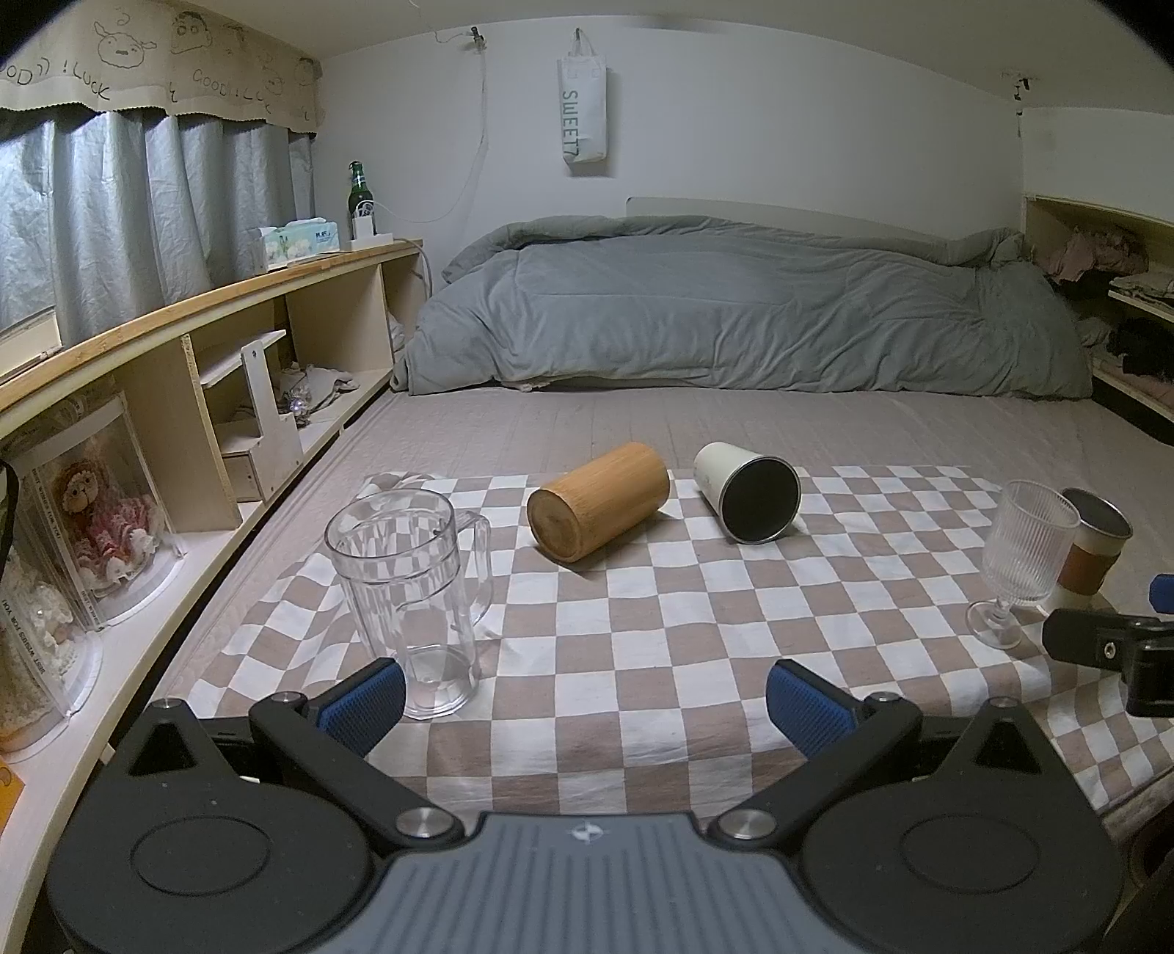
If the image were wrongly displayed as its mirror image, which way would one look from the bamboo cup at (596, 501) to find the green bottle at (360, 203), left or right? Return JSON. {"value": "right"}
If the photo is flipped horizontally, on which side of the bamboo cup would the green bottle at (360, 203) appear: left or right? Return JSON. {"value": "right"}
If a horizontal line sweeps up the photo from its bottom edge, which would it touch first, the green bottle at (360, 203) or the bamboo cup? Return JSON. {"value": "the bamboo cup"}
